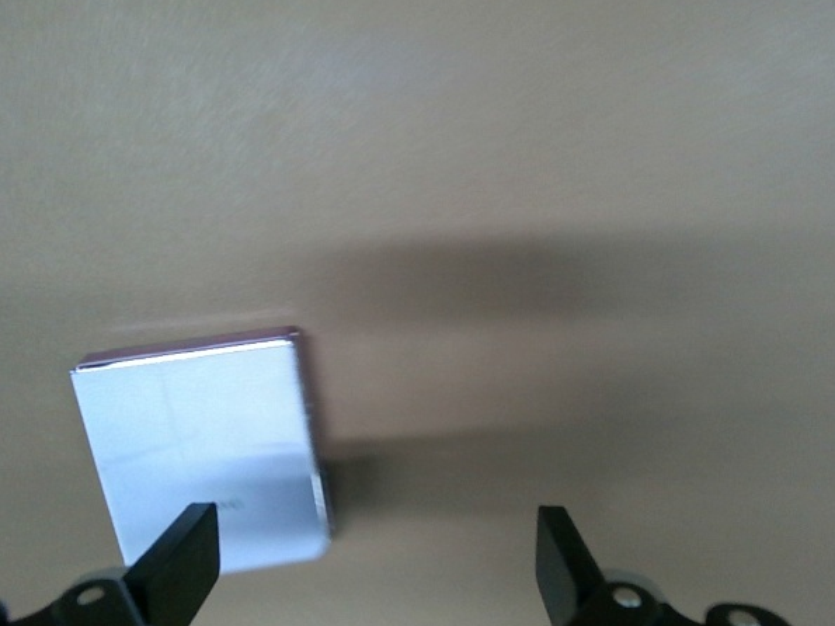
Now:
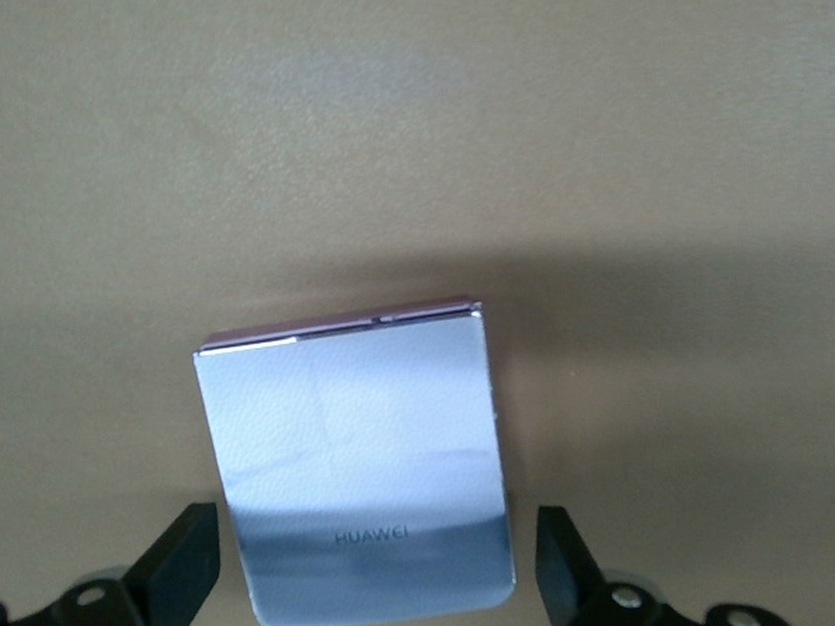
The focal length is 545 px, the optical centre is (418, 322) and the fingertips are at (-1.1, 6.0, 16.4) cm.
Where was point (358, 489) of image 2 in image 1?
[203, 472]
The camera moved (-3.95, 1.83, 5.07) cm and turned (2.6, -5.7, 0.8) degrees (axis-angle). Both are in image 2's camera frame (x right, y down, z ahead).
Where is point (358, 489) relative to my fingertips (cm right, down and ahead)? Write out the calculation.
Same point in image 1: (203, 472)
Lens distortion: small
With the camera's turn undone = (203, 472) rotated by (-2.6, 5.7, -0.8) degrees = (263, 496)
Shift in x = 263 - 358 = -95 px
Pixels from centre = 263 - 418 = -155 px
Depth = (focal length * move right - pixels from centre * move ahead) / shift = (545 * (-3.95) - (-155) * 5.07) / (-95) = (-2152.75 - (-785.85)) / (-95) = -1366.9 / (-95) = 14.4 cm
Right of the camera = (x - centre x) * depth / focal length = (358 - 418) * 14.4 / 545 = -1.6 cm
Down from the camera = (y - centre y) * depth / focal length = (489 - 322) * 14.4 / 545 = 4.4 cm
From the fingertips = (right, down, depth) - fingertips = (-1.6, 4.4, 14.4) - (-1.1, 6.0, 16.4) = (-0.5, -1.6, -2.0) cm
Would the fingertips close on that exact spot? no
